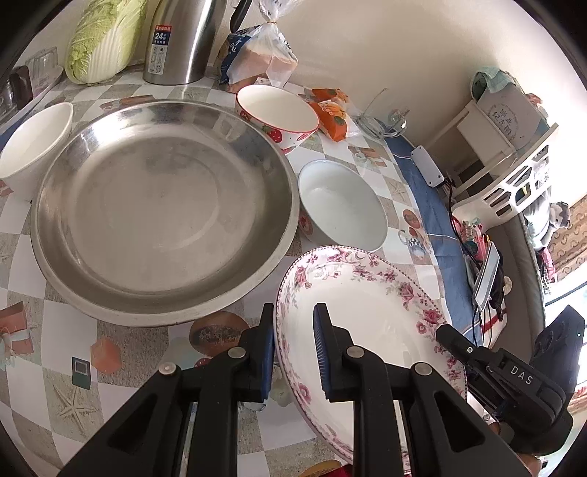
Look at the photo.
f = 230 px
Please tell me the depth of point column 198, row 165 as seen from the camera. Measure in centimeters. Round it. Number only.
19
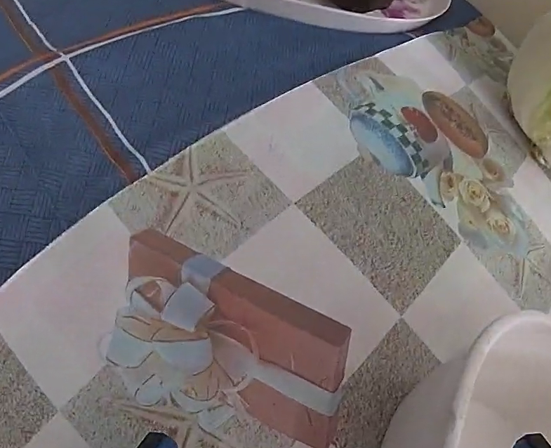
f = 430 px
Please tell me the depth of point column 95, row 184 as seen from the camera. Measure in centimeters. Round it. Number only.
16
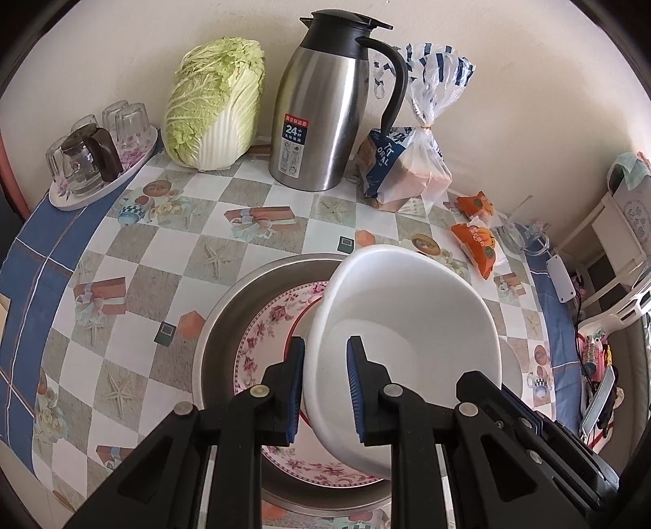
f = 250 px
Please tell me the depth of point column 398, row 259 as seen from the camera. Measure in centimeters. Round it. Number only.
13
